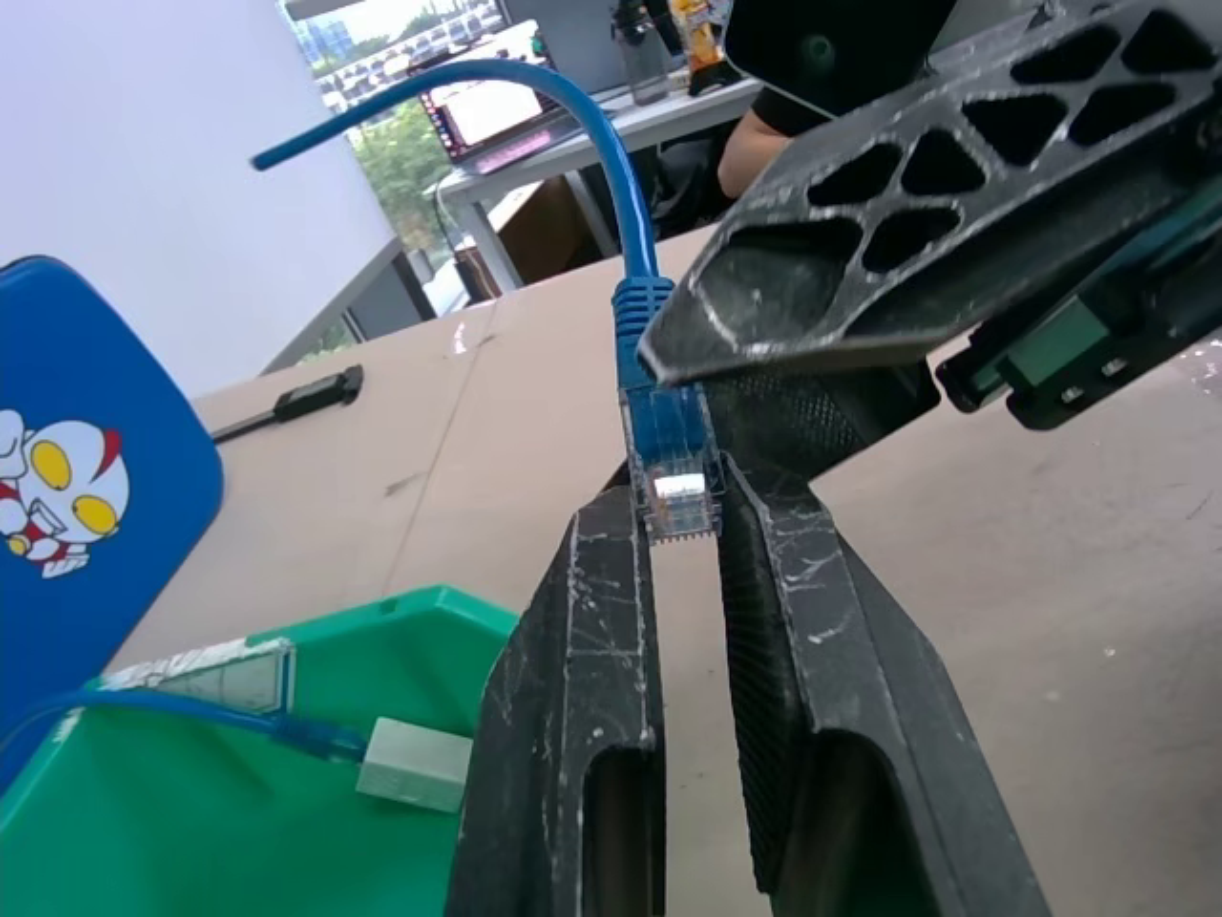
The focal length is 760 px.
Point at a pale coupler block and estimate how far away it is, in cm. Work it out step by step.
Pixel: (411, 763)
Edges: (406, 802), (424, 728)
Size in pixels = √((424 - 406)² + (802 - 728)²) = 76 px
True size ≈ 2.5 cm
Distance = focal length × true size / size in pixels = 760 × 2.5 / 76 = 25.0 cm
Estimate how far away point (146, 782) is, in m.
0.24
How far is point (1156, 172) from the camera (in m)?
0.08
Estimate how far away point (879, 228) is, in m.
0.07
